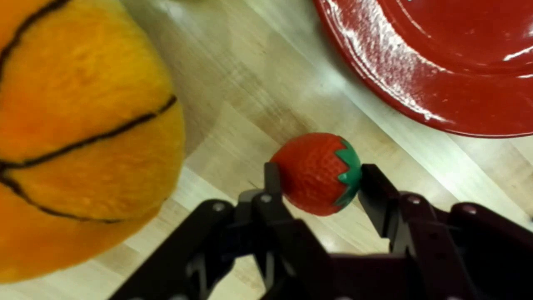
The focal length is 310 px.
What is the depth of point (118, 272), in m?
0.240
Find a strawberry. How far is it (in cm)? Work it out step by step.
Position in the image: (308, 175)
Opposite edges: (303, 135), (337, 212)
Span in pixels = √((337 − 303)² + (212 − 135)²) = 84 px
True span ≈ 4.4 cm
Depth = focal length × true span / span in pixels = 310 × 4.4 / 84 = 16.2 cm
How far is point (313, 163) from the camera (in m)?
0.151
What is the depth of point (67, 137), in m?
0.100
